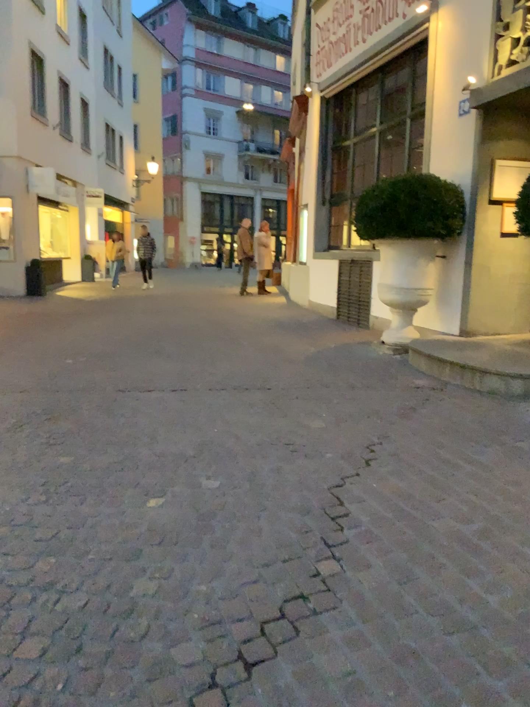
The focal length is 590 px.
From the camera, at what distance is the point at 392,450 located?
11.1ft

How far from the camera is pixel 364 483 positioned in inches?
117

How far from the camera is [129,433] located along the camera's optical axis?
12.7 ft

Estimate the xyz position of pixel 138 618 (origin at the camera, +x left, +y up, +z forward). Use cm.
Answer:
(44, -94, 203)

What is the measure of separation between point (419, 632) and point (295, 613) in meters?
0.41

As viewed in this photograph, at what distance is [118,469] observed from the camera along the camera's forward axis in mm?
3301

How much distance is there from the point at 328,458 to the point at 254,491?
0.56m

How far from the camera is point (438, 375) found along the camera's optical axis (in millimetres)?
4793

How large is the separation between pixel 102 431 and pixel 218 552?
71.3 inches

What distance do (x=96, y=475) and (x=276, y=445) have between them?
1.05m

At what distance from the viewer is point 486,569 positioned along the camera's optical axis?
2.18 metres

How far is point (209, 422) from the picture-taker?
401 cm

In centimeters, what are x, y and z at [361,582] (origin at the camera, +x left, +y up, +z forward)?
(-36, -87, 215)

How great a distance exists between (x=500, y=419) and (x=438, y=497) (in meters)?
1.25

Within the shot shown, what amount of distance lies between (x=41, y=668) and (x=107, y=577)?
19.3 inches

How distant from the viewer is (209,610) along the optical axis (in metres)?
2.05

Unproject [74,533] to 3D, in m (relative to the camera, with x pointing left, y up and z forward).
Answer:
(0.85, -0.84, 2.64)

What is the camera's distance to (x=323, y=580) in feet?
7.16
